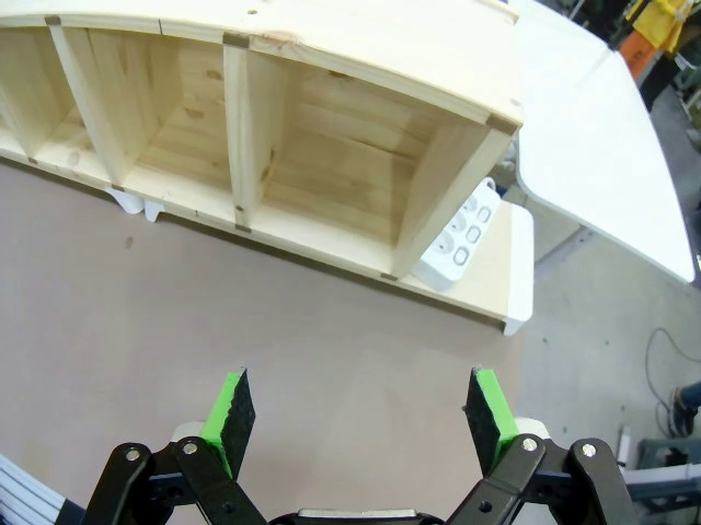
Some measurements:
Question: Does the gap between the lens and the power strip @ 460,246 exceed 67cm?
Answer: No.

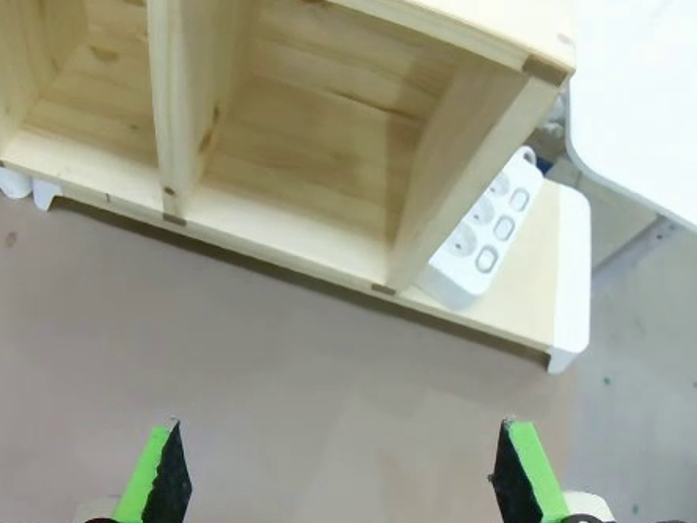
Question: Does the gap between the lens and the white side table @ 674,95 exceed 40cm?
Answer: Yes.

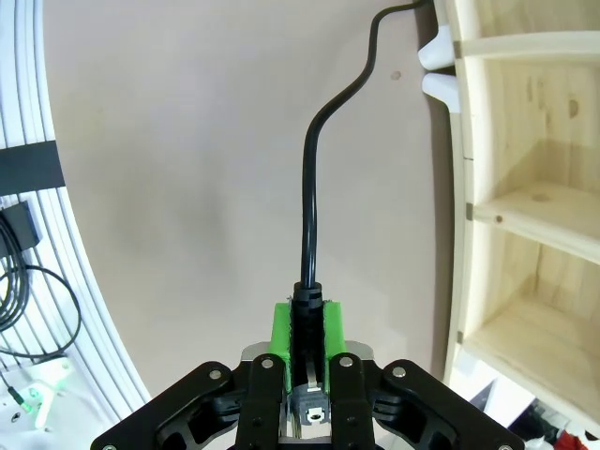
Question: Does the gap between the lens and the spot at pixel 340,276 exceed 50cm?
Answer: No.

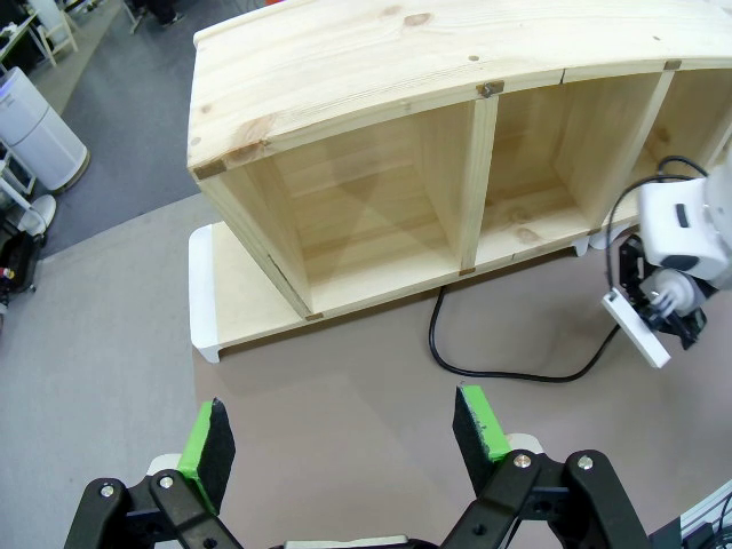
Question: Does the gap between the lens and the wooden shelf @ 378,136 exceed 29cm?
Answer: Yes.

